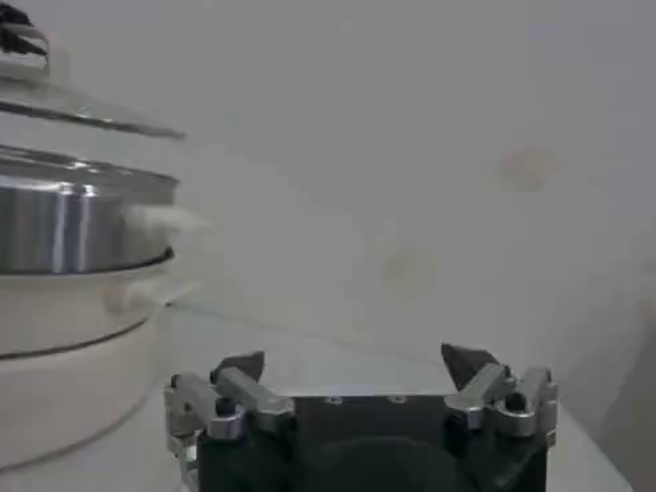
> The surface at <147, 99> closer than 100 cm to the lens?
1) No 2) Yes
2
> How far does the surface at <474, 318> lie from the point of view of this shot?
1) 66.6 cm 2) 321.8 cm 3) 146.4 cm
1
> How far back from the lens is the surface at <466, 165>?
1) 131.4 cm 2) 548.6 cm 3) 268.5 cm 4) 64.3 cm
4
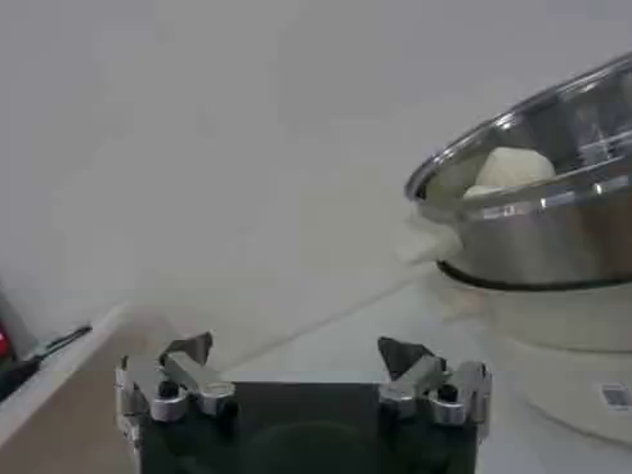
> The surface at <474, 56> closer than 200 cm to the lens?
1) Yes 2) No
1
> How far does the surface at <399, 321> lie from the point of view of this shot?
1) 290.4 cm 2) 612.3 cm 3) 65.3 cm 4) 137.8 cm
3
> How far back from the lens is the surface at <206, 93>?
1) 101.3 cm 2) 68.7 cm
2
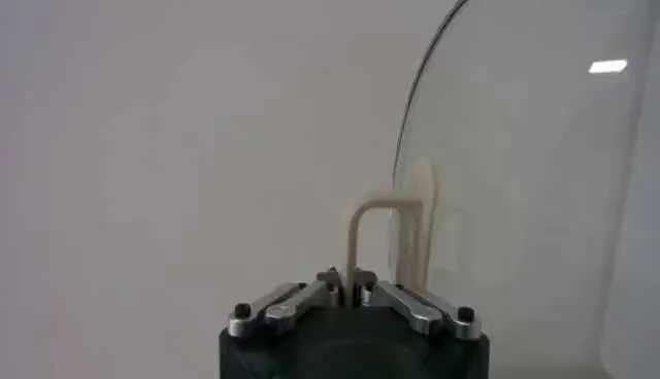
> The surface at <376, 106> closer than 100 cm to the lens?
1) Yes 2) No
1
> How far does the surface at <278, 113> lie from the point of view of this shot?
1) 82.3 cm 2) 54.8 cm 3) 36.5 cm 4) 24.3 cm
2
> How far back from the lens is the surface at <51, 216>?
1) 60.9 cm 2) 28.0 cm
1
